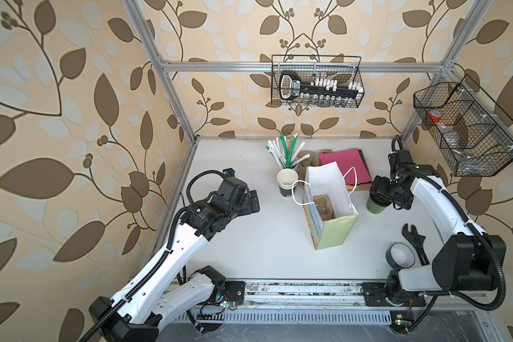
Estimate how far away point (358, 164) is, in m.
1.064
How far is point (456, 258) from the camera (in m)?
0.421
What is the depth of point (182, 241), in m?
0.457
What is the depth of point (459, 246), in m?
0.414
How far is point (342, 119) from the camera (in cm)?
117.0
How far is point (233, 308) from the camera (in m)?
0.725
